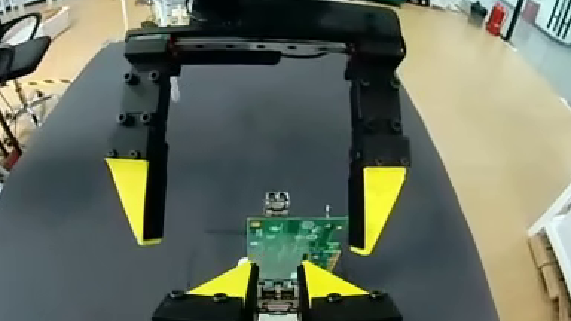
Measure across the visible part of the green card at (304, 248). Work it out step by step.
Actual size ≈ 6.7 cm
Edge pixels: (246, 248), (341, 248)
Apparent size = 341 - 246 = 95 px
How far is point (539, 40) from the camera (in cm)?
278.7
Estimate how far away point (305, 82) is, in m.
0.564
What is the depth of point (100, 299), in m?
0.259
